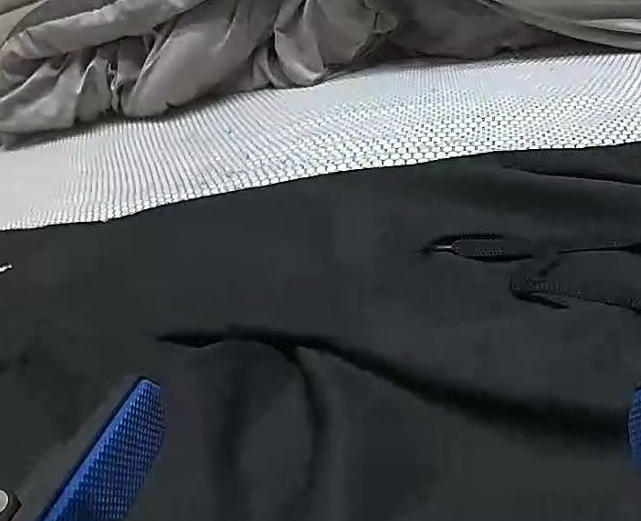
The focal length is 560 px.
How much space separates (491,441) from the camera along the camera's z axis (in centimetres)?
19.5

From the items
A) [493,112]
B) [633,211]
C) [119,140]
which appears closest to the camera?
[633,211]

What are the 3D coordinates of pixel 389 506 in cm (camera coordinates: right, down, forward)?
(2.3, 8.8, 18.7)

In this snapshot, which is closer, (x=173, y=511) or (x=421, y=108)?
(x=173, y=511)

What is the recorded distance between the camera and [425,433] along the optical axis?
206 millimetres

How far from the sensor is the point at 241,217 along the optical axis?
42.9cm

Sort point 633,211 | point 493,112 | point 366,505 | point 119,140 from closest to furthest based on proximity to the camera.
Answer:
point 366,505 → point 633,211 → point 493,112 → point 119,140

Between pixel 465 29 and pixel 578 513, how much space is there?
0.689m

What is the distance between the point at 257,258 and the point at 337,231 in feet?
0.186

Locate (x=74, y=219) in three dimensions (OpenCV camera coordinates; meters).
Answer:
(-0.261, -0.039, 0.553)

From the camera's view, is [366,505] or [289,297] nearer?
[366,505]

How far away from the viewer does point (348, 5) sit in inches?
27.89

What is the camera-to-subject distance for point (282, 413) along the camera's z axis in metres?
0.230

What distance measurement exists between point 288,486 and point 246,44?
0.691 metres

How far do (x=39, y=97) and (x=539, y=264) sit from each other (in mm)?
860

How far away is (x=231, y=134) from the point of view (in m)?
0.668

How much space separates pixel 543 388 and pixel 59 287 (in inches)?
14.08

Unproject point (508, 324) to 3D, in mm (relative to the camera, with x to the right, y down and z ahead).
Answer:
(82, 29, 238)

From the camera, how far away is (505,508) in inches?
6.82

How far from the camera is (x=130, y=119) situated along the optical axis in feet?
2.716

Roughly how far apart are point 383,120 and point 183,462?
43.6 cm

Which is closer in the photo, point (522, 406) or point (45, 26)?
point (522, 406)

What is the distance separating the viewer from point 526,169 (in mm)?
385
